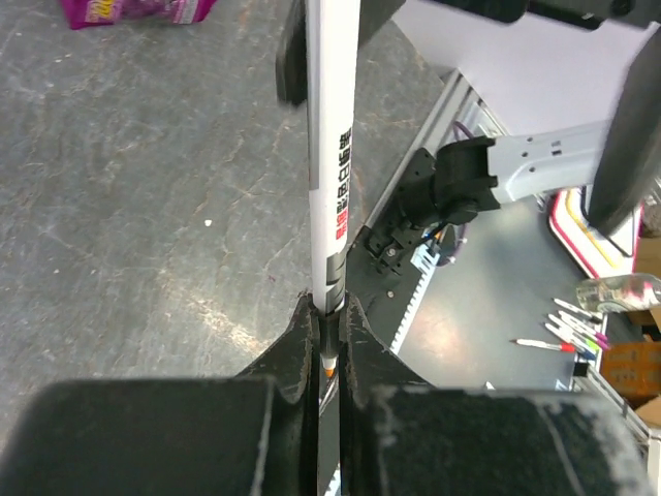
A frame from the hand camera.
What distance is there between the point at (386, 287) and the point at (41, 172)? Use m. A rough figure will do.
0.38 metres.
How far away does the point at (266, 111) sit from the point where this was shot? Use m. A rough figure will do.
0.48 metres.
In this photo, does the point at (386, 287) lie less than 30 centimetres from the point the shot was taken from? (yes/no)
No.
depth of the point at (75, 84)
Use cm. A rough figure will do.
37 centimetres.
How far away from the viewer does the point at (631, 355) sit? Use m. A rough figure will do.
2.20 metres.
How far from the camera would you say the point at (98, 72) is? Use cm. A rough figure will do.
38 centimetres.
